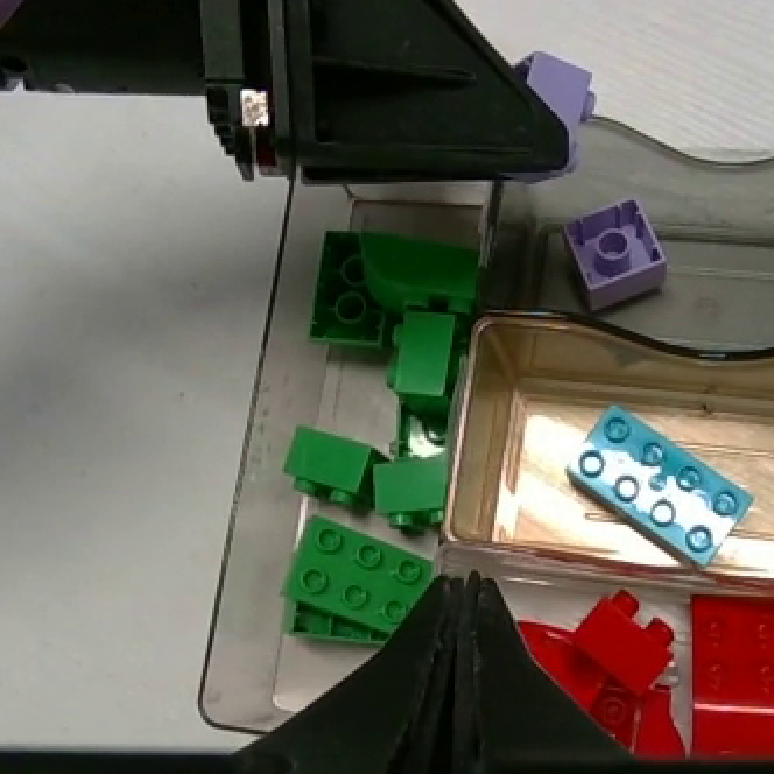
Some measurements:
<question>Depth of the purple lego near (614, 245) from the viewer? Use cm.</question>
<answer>36.3 cm.</answer>
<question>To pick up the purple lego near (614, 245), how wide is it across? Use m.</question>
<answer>0.033 m.</answer>
